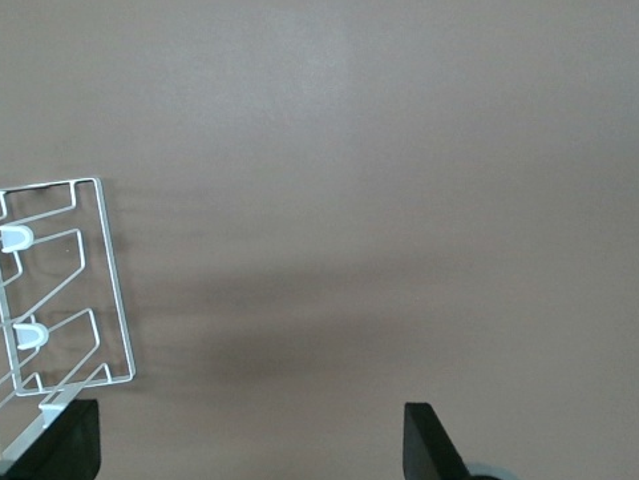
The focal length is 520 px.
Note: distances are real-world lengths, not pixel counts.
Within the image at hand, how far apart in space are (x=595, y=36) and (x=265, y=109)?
35.3 cm

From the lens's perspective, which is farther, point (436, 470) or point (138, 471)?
point (138, 471)

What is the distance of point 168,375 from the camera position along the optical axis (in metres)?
0.576

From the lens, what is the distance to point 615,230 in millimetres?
579

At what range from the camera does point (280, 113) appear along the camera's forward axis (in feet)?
1.751

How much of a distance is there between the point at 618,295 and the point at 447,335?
0.195 m

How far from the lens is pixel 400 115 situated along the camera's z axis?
542 millimetres

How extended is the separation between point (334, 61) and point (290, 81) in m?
0.050

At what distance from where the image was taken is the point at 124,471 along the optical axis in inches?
23.34

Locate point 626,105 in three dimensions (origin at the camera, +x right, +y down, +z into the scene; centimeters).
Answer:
(32.4, -14.3, 55.6)

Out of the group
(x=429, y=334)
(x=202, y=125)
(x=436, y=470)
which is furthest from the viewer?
(x=429, y=334)

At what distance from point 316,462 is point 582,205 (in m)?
0.413

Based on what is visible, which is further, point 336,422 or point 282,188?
point 336,422

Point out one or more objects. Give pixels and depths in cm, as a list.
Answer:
- rack (57,290): 53.7 cm

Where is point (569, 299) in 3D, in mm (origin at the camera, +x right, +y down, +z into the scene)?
(276, 66, 590)

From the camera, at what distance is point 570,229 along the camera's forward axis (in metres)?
0.576

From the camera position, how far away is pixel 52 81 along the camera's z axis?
512 millimetres

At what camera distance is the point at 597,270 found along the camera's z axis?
586 millimetres
